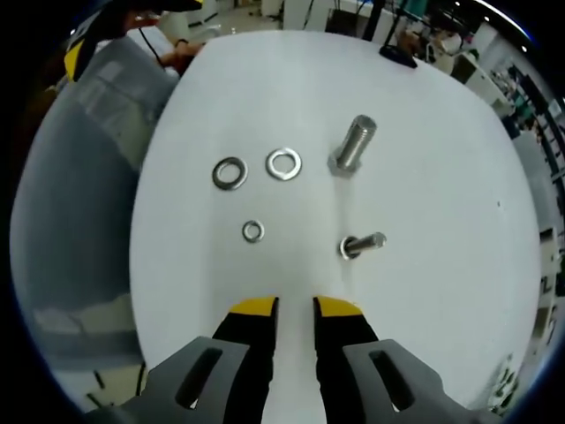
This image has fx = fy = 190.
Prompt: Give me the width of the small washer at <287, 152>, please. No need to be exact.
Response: 3 centimeters

